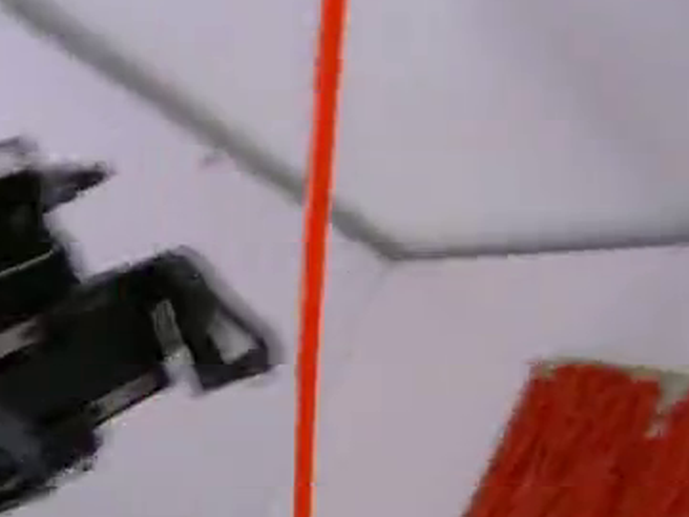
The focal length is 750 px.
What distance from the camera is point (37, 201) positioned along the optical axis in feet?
0.97

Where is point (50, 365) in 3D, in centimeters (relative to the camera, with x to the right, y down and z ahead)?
(-12.5, 4.5, 30.9)

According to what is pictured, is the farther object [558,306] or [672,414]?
[558,306]

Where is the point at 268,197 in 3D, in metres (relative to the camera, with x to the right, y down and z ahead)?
(-0.105, -0.082, 1.025)

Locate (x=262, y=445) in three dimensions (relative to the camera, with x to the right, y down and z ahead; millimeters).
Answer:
(-113, 255, 1003)

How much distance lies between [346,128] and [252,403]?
397 millimetres

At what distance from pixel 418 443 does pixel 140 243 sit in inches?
17.01

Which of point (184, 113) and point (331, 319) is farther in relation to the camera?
point (331, 319)

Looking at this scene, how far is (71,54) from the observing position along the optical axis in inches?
36.30

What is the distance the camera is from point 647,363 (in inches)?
23.84

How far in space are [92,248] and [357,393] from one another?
0.39 metres

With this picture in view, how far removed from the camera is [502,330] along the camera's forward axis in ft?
2.59

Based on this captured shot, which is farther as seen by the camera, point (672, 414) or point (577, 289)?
point (577, 289)

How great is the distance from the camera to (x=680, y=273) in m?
0.64

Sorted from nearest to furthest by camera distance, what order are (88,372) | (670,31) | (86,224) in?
(88,372) → (670,31) → (86,224)

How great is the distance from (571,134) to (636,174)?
0.06 meters

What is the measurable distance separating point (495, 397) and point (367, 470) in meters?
0.19

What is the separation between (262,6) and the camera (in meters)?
0.69

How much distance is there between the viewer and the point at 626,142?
601 millimetres

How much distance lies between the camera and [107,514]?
917 mm

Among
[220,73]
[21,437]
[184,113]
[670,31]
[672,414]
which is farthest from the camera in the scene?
[184,113]

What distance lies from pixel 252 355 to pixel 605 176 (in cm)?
45.9

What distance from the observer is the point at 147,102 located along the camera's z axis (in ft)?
3.15
